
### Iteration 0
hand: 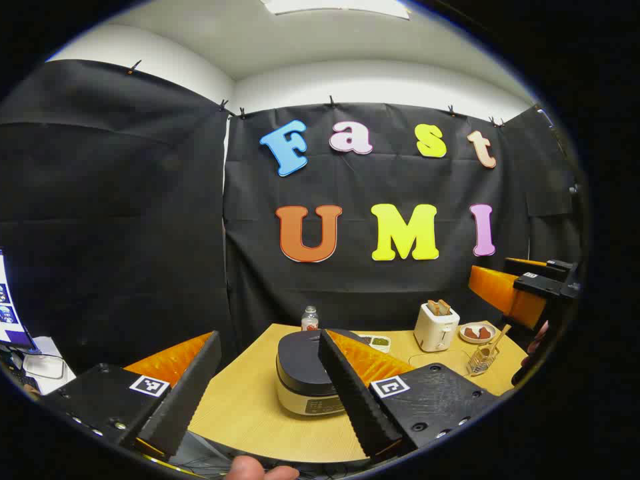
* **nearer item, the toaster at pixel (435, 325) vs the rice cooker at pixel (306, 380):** The rice cooker.

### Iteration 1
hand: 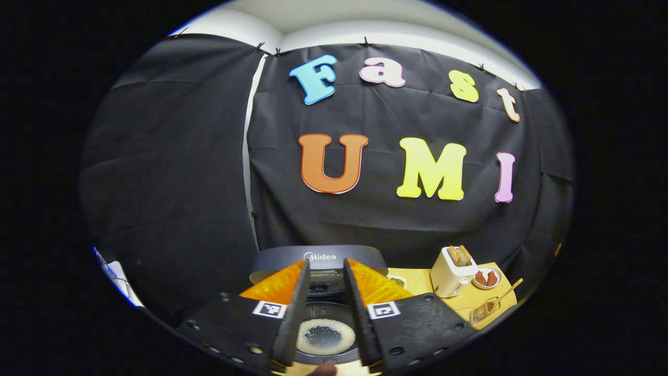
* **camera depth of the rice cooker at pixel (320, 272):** 6.5 inches.

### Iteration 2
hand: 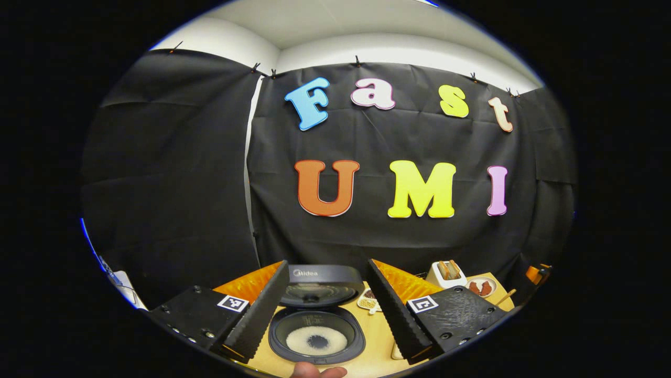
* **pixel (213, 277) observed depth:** 22.4 inches.
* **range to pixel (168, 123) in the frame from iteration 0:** 23.5 inches.
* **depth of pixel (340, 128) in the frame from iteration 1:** 27.6 inches.
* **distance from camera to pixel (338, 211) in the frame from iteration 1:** 29.4 inches.
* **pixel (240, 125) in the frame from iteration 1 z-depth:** 26.1 inches.
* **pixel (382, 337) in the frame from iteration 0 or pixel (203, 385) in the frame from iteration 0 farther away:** Pixel (382, 337) in the frame from iteration 0.
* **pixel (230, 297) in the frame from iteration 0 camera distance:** 38.7 inches.
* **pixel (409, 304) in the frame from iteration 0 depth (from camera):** 35.7 inches.
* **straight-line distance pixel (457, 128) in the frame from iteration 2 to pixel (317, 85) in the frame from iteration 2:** 30.7 inches.
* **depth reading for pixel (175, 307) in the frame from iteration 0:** 26.9 inches.
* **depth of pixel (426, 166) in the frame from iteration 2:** 27.3 inches.
